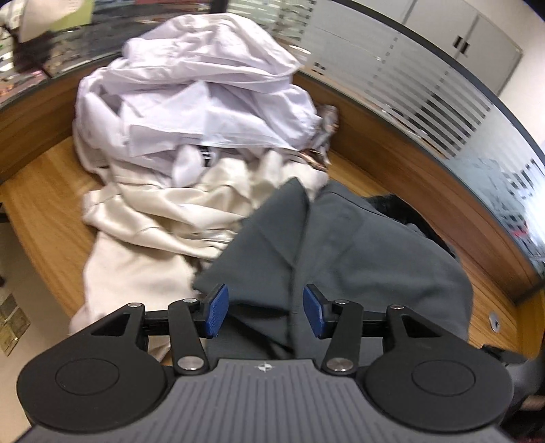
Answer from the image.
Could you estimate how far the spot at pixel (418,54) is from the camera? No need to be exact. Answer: 363 mm
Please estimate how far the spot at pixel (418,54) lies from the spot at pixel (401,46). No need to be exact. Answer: 39 mm
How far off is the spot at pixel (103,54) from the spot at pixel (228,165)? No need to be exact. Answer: 357 mm
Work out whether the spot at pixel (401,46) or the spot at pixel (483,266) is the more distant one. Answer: the spot at pixel (483,266)
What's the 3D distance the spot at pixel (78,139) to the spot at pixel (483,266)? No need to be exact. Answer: 1004 mm
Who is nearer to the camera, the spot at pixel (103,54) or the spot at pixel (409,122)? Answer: the spot at pixel (103,54)
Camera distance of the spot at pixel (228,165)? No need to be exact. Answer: 360 mm
